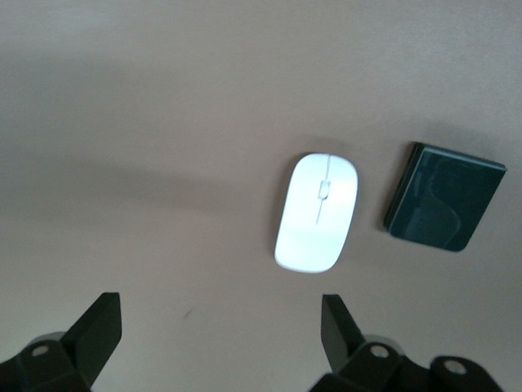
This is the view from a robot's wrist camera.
Q: gripper to the mouse seen at (321, 198): go left or go right?
A: Right.
Q: Question for the scene: gripper goes 20 cm ahead in its facing direction — is the mouse seen at (321, 198) still beyond it? (yes/no)
A: No.
Q: Which direction, up or down in its own view, must the hand go to point right at the mouse seen at (321, 198)?
A: Up.
